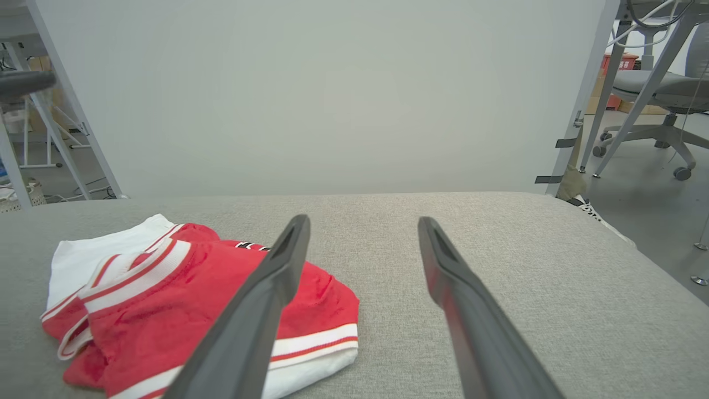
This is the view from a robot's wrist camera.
**Figure out whether the garment located at [167, 300] or the office chair located at [657, 97] is nearer the camera.**
garment

**What's the distance to the point at [190, 132] from the camera position in m? Roughly is fine. Digits only.**
0.66

**how far past the point at [421, 352] is the point at [564, 132], depth-wise
Use m. Roughly is fine. Digits only.**
0.40

**How much depth separates the point at [600, 373] from the point at [621, 79] in m? Roughly is fine. Digits only.**
1.20

**Distance of the point at [602, 334] from the lens in m? Roughly is fine. Digits only.**
0.22

**Give me the range from the camera to the point at [348, 60]. Use m. Roughly is fine. Digits only.**
0.56

